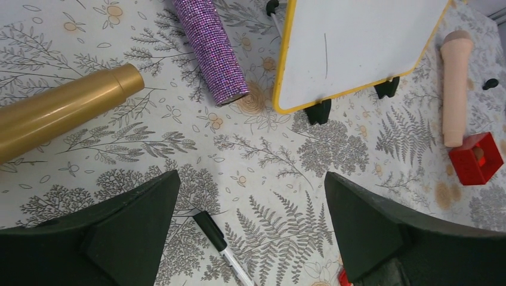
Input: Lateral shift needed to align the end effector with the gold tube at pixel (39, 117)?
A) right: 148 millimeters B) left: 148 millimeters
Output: B) left: 148 millimeters
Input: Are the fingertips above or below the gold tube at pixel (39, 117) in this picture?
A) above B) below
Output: B) below
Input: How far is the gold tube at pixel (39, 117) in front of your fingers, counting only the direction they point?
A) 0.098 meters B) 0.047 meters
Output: B) 0.047 meters
